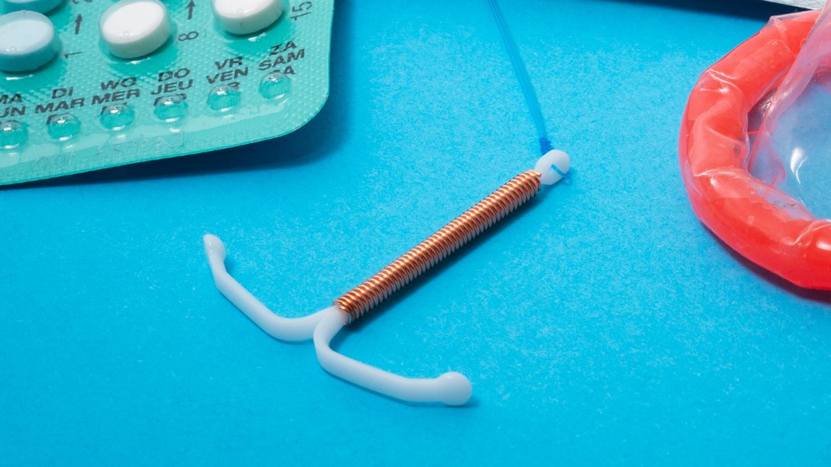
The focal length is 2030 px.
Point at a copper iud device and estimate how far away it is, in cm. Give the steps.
Pixel: (388, 287)
Edges: (284, 341), (567, 170)
Size in pixels = √((567 − 284)² + (341 − 170)²) = 331 px
Real size ≈ 3.3 cm
Depth = focal length × real size ÷ size in pixels = 2030 × 3.3 ÷ 331 = 20.2 cm
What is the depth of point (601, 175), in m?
0.21
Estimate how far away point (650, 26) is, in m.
0.23
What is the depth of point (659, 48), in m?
0.23
